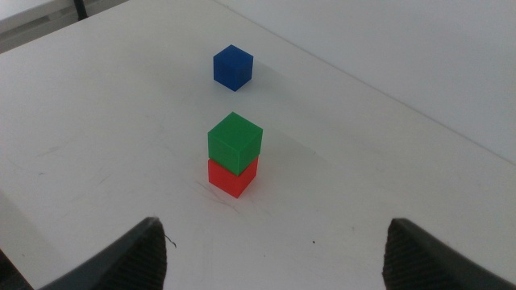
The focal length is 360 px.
Would the blue cube at (x=231, y=60) go between two walls 2 in apart?
a: Yes b: No
Answer: b
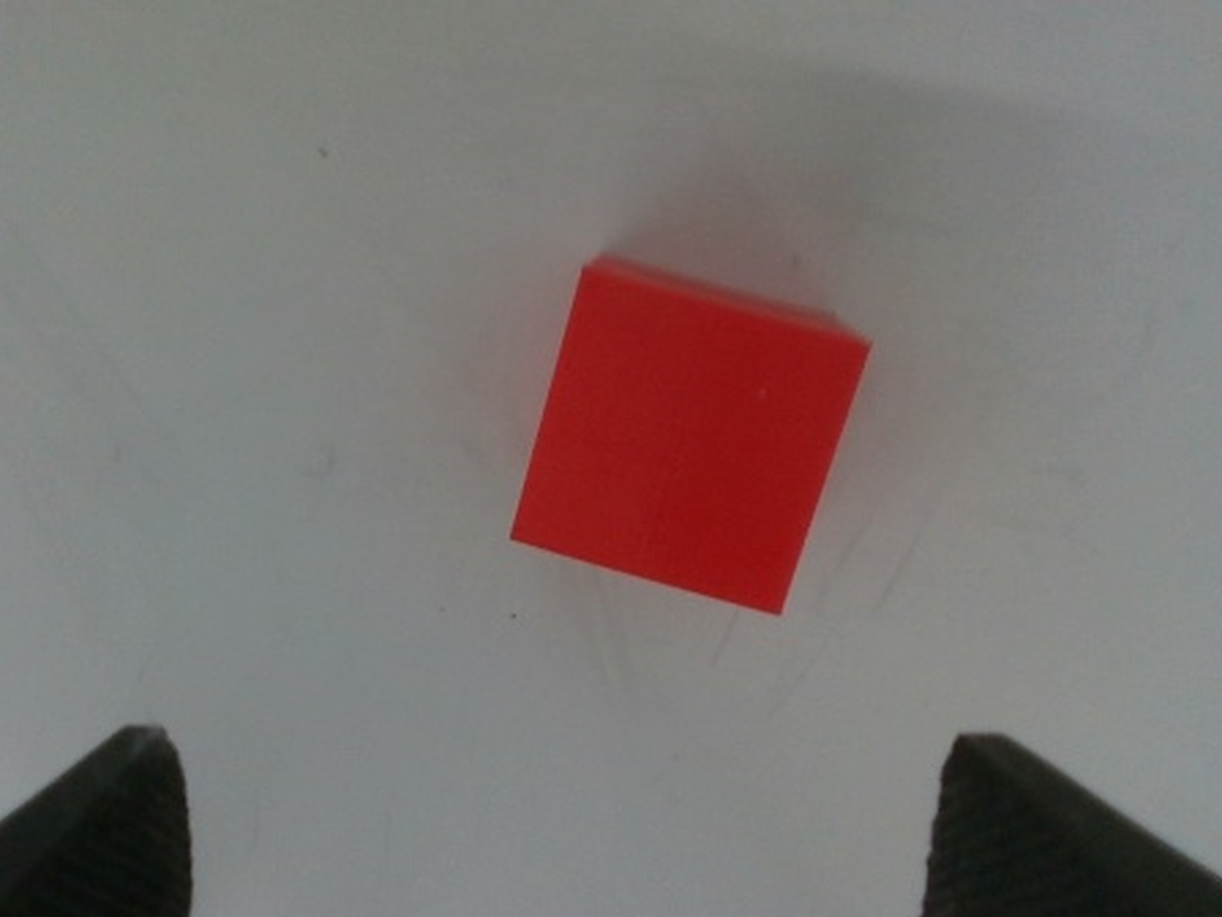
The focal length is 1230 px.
Would the red cube go between two walls 3 in apart?
a: No b: Yes
Answer: b
